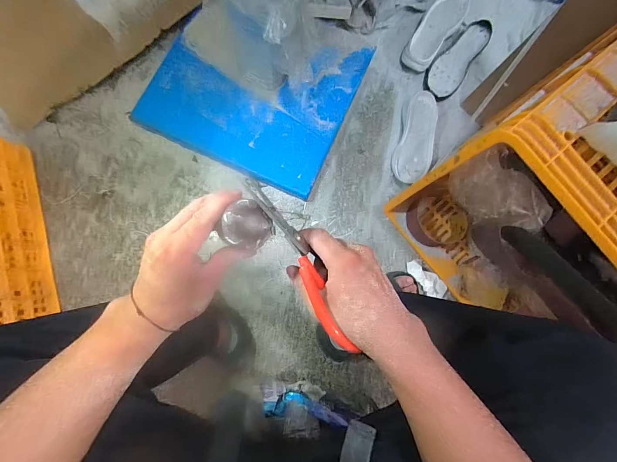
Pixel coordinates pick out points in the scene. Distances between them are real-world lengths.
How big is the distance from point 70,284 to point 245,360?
467 millimetres

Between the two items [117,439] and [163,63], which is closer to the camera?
[117,439]

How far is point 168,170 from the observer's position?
0.794m

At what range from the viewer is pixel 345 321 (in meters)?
0.254

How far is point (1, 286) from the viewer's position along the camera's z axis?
58.1 centimetres

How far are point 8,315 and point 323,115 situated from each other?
32.06 inches

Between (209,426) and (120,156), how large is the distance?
0.700 m

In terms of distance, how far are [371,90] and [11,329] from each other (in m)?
0.907

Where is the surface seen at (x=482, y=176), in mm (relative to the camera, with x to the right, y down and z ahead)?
(398, -125, 686)

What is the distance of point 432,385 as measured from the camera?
25.4 cm

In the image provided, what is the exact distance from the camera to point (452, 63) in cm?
86.7

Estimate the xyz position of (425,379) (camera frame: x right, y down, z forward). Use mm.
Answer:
(99, 126, 254)

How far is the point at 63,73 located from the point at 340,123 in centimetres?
72.8

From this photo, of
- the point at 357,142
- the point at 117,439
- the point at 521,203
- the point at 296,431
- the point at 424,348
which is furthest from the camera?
the point at 357,142

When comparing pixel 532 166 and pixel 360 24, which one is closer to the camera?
pixel 532 166

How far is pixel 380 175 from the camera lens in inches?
32.78

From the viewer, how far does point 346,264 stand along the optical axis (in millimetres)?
258

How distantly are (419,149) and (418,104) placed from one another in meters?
0.130

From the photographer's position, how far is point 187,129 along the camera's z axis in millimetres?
765

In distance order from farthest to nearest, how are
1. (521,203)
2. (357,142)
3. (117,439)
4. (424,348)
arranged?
(357,142)
(521,203)
(117,439)
(424,348)

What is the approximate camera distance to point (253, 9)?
0.533 m

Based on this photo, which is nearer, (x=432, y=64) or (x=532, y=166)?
(x=532, y=166)

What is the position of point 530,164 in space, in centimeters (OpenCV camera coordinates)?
(27.4, -8.2, 36.8)
